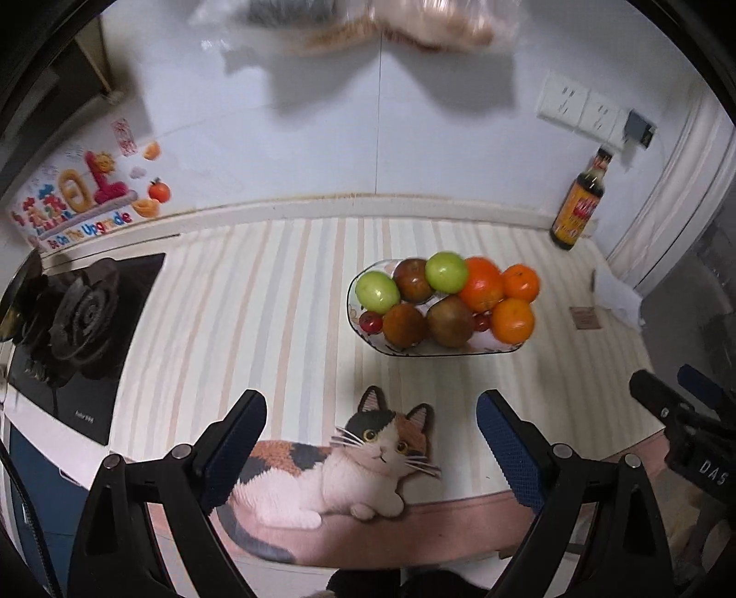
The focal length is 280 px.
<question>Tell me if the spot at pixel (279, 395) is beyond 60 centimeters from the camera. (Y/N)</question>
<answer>N</answer>
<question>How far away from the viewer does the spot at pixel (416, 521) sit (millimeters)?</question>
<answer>approx. 253 millimeters</answer>
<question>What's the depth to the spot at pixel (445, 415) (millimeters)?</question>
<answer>approx. 324 millimeters</answer>
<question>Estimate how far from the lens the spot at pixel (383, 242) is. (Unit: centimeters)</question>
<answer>approx. 48.0 centimeters</answer>
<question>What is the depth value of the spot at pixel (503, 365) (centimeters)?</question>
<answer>approx. 35.9 centimeters</answer>
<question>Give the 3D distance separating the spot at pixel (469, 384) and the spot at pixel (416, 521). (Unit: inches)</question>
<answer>approx. 7.3 inches</answer>
